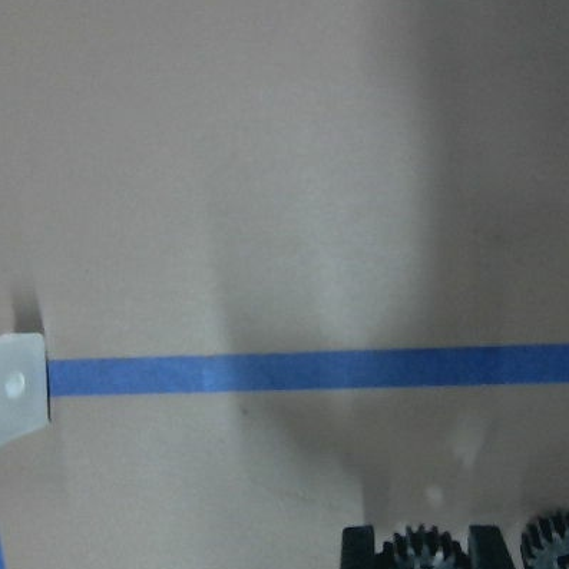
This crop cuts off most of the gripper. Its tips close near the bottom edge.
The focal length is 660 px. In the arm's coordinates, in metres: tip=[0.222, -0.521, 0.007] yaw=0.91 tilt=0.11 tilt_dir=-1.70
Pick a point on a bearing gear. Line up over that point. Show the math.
Bearing gear: pixel (424, 566)
Going straight down, the gripper lands at: (420, 567)
Error right in the image ≈ 0.001 m
Error up in the image ≈ 0.005 m
Image right, in the arm's axes = (cos(yaw), sin(yaw)) = (cos(0.91), sin(0.91)) = (0.614, 0.790)
Image up, in the arm's axes = (-sin(yaw), cos(yaw)) = (-0.790, 0.614)
Move = error right × image right + error up × image up = 0.001 × (0.614, 0.790) + 0.005 × (-0.790, 0.614) = (-0.003, 0.004) m
Goal = tip + move = (0.222, -0.521) + (-0.003, 0.004) = (0.219, -0.517) m
Length of the move = √((-0.003)² + 0.004²) = 0.005 m
Lined up before the move (within 0.02 m)? 0.005 < 0.02, so yes
